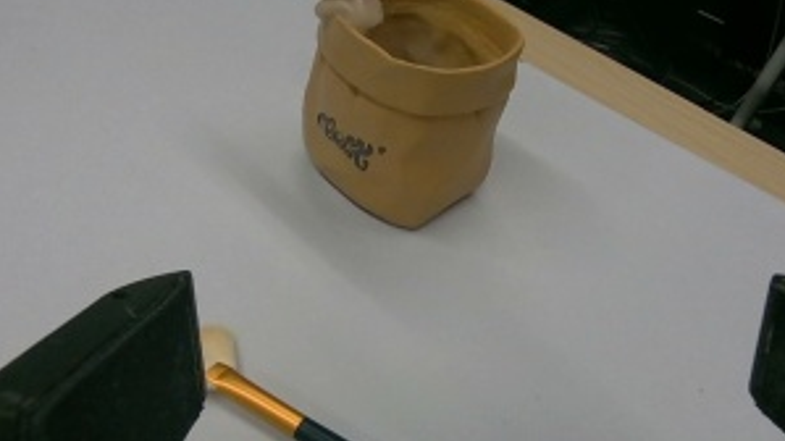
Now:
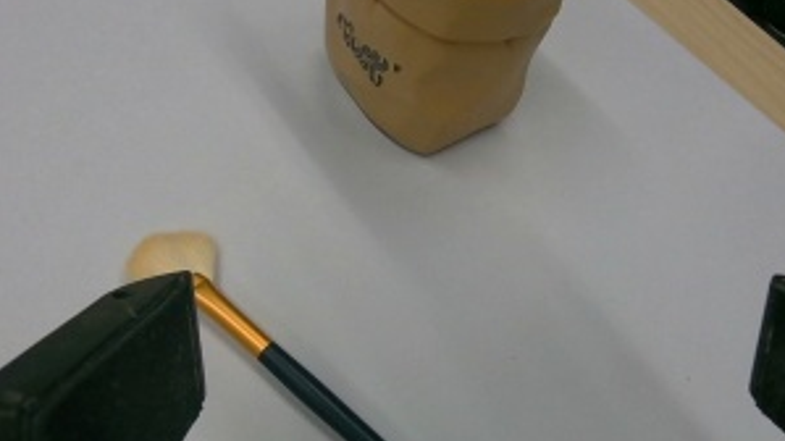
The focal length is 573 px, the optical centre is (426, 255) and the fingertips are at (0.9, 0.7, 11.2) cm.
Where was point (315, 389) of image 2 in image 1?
out of view
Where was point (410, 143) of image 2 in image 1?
[398, 219]
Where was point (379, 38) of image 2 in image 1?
[361, 126]
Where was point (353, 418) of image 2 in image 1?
out of view
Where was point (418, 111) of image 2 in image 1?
[404, 187]
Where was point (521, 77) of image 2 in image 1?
[489, 146]
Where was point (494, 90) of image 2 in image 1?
[469, 159]
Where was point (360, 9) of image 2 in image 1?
[341, 104]
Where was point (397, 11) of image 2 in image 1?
[378, 99]
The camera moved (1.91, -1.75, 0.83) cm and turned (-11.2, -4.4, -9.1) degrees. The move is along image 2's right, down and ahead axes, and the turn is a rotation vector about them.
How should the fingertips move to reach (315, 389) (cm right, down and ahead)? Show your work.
Same point in image 1: out of view, so can't triangulate
Estimated depth ≈ 17.0 cm
Right of the camera = (x - centre x) · depth / focal length = (315 - 426) · 17.0 / 573 = -3.3 cm
Down from the camera = (y - centre y) · depth / focal length = (389 - 255) · 17.0 / 573 = 4.0 cm
Offset = (right, down, depth) - fingertips = (-3.3, 4.0, 17.0) - (0.9, 0.7, 11.2) = (-4.2, 3.3, 5.8) cm
Between the fingers? no
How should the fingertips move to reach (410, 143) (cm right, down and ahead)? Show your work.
Same point in image 1: (398, 219)
Lens distortion: small
Without the rotation = (398, 219) rotated by (11.2, 4.4, 9.1) degrees = (457, 104)
Shift in x = 457 - 410 = 47 px
Pixels from centre = 457 - 426 = 31 px
Depth = (focal length · move right - pixels from centre · move ahead) / shift = (573 · 1.91 - 31 · 0.83) / 47 = (1094.43 - 25.73) / 47 = 1068.7 / 47 = 22.7 cm
Right of the camera = (x - centre x) · depth / focal length = (410 - 426) · 22.7 / 573 = -0.6 cm
Down from the camera = (y - centre y) · depth / focal length = (143 - 255) · 22.7 / 573 = -4.4 cm
Offset = (right, down, depth) - fingertips = (-0.6, -4.4, 22.7) - (0.9, 0.7, 11.2) = (-1.5, -5.1, 11.5) cm
Between the fingers? no
